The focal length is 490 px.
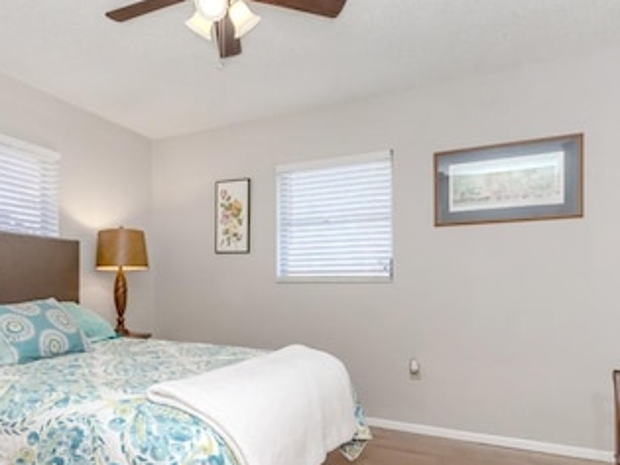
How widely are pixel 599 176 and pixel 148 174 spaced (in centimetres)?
350

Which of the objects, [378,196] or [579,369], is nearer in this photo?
[579,369]

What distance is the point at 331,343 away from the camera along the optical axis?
3.97m

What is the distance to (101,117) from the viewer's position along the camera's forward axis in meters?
4.11

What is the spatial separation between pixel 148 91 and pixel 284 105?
108cm

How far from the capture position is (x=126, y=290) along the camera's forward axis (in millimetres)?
4148

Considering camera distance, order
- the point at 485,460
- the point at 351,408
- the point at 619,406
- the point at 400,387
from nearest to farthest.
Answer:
the point at 619,406
the point at 351,408
the point at 485,460
the point at 400,387

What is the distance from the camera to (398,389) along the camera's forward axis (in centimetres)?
377

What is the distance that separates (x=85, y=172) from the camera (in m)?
3.89

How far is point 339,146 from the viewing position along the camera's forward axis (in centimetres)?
416

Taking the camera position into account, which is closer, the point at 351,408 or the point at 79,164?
the point at 351,408

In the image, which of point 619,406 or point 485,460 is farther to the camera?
point 485,460

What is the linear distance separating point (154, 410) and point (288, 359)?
3.10 feet

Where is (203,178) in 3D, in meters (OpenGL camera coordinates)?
(-1.02, 0.47, -4.54)

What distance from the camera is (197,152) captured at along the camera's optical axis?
4602 millimetres

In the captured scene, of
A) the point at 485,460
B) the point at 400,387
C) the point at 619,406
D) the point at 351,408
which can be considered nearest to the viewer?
the point at 619,406

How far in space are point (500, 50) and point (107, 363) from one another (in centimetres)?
302

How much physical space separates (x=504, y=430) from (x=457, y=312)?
0.85m

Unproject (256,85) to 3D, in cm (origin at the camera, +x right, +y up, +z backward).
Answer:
(-43, 102, -375)

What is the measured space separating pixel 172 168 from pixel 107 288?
1.33 metres

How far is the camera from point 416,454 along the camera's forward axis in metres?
3.19

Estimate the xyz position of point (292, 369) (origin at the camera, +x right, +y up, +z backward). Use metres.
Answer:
(-0.09, -0.61, -2.11)

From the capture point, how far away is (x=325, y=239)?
13.5 ft
